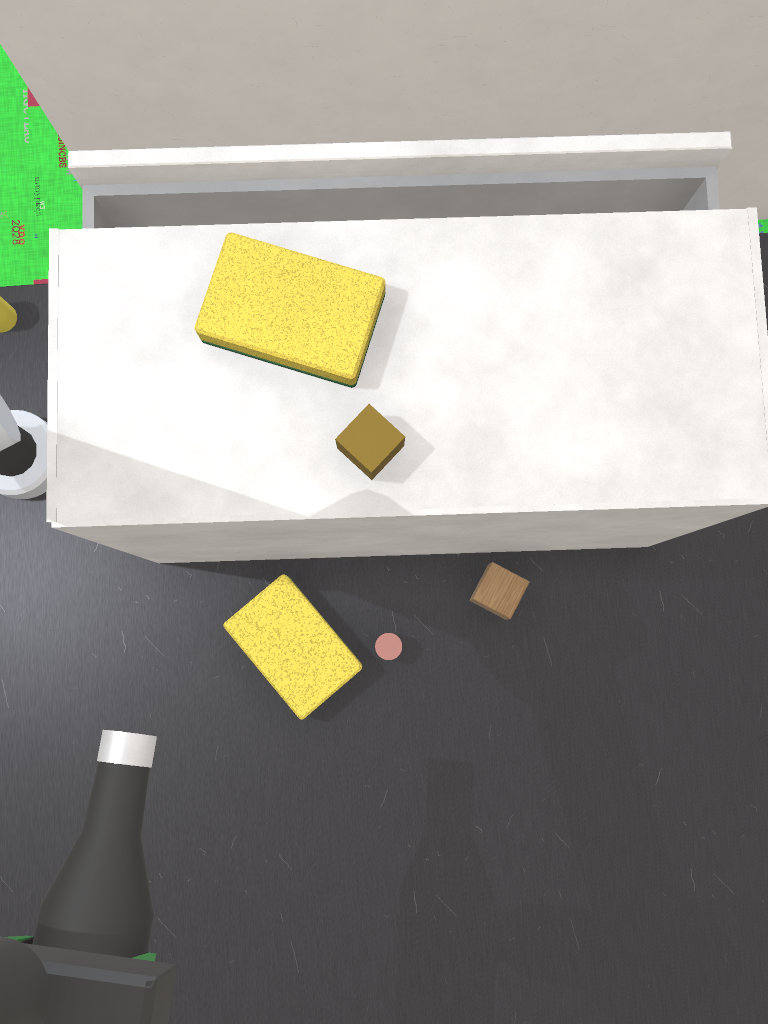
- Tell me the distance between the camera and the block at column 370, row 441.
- 59.9 cm
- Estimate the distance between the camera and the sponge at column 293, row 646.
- 87.5 cm
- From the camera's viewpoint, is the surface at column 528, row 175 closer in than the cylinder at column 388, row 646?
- Yes
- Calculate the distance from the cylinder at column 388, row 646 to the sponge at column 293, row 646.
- 8.5 cm
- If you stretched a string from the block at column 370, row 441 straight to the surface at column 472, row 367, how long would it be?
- 9.0 cm
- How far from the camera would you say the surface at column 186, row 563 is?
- 92.5 cm
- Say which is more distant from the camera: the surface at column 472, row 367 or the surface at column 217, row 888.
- The surface at column 217, row 888
